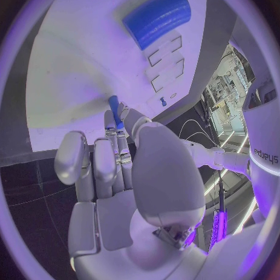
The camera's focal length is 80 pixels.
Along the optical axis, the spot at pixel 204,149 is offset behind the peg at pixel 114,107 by 26.3 centimeters.
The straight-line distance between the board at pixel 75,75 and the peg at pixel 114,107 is 7.0 centimeters.
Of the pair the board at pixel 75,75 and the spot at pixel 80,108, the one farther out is the spot at pixel 80,108.
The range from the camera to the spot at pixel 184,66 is 13.9 centimeters.
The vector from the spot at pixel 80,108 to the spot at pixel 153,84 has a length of 12.9 centimeters.
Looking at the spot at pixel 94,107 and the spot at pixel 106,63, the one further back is the spot at pixel 94,107.
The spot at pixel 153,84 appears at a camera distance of 13.0 centimeters.
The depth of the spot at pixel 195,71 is 17.3 centimeters.
